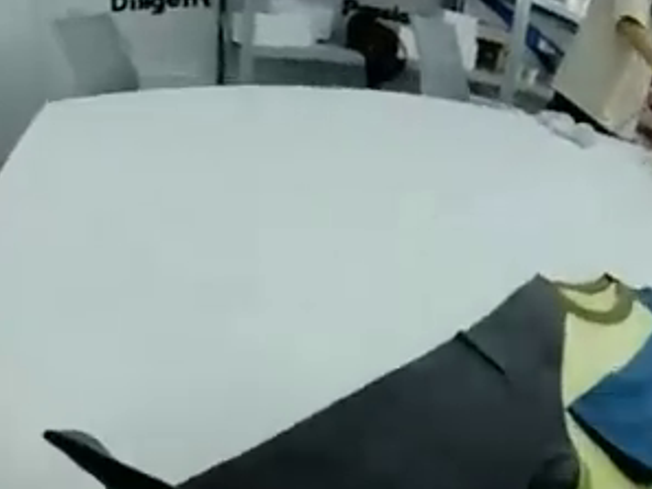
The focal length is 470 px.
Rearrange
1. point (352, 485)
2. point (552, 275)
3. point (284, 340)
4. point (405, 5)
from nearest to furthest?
1. point (352, 485)
2. point (284, 340)
3. point (552, 275)
4. point (405, 5)

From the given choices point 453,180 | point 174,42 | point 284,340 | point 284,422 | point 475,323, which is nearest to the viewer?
point 284,422

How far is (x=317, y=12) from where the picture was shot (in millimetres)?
2178

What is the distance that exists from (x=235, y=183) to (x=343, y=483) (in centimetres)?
35.9

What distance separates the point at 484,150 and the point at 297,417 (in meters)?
0.66

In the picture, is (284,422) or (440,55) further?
(440,55)

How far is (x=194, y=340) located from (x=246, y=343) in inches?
1.33

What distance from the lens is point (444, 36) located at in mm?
1882

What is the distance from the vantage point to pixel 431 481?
0.21 m

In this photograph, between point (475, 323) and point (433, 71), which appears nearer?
point (475, 323)

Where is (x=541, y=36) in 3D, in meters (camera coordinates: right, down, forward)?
(1.704, -1.655, 3.085)

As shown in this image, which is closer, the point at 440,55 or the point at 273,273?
the point at 273,273

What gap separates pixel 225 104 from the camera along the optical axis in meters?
0.79

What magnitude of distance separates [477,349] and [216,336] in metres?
0.18

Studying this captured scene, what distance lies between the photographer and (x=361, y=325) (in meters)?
0.32

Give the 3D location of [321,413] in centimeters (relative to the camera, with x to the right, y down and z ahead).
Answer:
(-0.1, 9.1, 24.2)

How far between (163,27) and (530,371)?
245.0cm

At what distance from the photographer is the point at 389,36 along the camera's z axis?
81.16 inches

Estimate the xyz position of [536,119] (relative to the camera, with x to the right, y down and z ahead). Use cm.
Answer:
(60.5, -37.3, 120.6)

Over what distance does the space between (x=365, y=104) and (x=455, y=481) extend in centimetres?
80.0

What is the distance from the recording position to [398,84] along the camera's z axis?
212.8 cm

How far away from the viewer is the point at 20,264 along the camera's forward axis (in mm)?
328

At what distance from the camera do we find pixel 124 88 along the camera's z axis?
5.563ft
